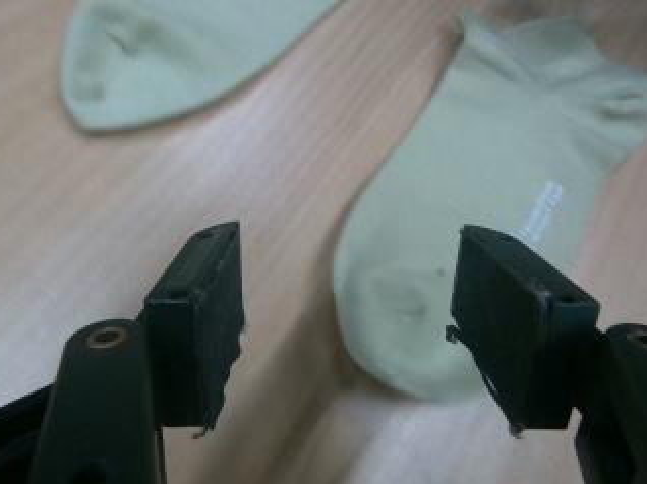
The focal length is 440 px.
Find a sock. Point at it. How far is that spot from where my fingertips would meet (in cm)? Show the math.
Where the fingertips would meet: pixel (347, 273), depth ≈ 11.4 cm
Sock: pixel (542, 112), depth ≈ 18.7 cm
Ahead = object depth - fingertip depth = 18.7 - 11.4 = 7.3 cm
Right of the fingertips ≈ 8.9 cm
Down from the fingertips ≈ -6.4 cm
Distance = √(ahead² + right² + down²) = √(7.3² + 8.9² + (-6.4)²) = 13.2 cm
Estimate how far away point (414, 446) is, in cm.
13.3
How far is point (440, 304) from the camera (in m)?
0.148
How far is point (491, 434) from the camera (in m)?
0.138
